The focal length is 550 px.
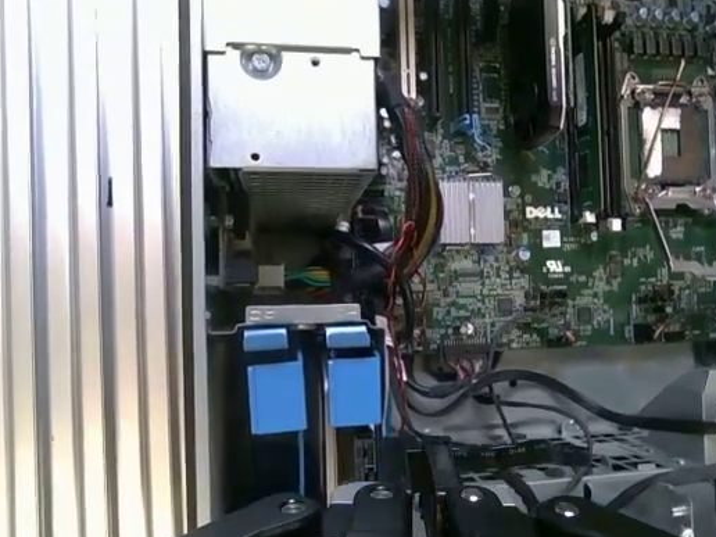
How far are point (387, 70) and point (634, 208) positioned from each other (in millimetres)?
197

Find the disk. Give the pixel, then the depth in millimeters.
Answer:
(354, 391), 209 millimeters

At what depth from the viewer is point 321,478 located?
8.80 inches

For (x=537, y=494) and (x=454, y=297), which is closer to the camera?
(x=537, y=494)

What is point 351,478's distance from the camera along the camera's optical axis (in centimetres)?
21.1

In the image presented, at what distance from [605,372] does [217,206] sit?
30.1cm

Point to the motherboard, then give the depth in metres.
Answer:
(577,215), 0.370 metres

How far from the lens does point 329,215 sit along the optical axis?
30.7cm

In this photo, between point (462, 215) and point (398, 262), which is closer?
point (398, 262)

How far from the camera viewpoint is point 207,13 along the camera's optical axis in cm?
20.2

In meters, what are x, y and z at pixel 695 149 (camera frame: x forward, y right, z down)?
(0.393, 0.244, -0.086)

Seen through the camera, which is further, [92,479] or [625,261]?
[625,261]

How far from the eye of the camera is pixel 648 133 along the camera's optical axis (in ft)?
1.274

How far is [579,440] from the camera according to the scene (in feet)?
1.161

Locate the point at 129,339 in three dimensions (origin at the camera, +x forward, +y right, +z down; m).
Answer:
(0.351, -0.145, 0.045)

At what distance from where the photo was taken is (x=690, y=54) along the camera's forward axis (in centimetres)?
39.6

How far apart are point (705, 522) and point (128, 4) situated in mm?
469

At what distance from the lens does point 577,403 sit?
370 mm

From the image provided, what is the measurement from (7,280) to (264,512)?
12.30 inches
